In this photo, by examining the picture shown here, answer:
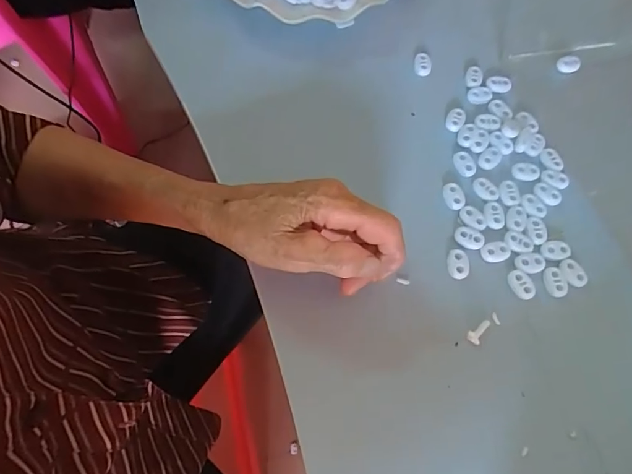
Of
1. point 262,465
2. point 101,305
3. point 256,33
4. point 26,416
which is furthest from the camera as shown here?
point 262,465

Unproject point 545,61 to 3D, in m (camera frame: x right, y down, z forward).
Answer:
(0.202, -0.154, 0.386)

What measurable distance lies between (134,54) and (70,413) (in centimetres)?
142.4

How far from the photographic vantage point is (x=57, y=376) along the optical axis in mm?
293

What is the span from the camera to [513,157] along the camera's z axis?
0.358m

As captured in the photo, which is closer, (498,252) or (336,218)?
(336,218)

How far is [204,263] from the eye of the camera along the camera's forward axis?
1.667ft

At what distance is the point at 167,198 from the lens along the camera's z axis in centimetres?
28.5

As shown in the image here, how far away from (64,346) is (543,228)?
0.364 m

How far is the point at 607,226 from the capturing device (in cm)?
34.1

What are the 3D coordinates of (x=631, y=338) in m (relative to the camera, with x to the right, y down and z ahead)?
(0.220, 0.070, 0.306)

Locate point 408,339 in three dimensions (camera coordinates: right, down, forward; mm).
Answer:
(63, 70, 301)

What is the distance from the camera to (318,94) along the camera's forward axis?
0.415 metres

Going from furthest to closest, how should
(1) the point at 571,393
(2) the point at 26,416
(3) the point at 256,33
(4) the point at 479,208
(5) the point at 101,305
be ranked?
(5) the point at 101,305 → (3) the point at 256,33 → (4) the point at 479,208 → (1) the point at 571,393 → (2) the point at 26,416

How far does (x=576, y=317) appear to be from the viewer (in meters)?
0.310

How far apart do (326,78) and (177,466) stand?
15.01 inches

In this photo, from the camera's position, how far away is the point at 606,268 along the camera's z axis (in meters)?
0.327

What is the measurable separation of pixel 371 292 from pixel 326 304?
0.033 meters

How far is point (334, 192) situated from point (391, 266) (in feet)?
0.196

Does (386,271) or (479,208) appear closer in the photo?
(386,271)

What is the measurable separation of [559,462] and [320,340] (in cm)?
16.8

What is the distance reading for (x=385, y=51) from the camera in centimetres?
38.1

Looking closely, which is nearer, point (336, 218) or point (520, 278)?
point (336, 218)
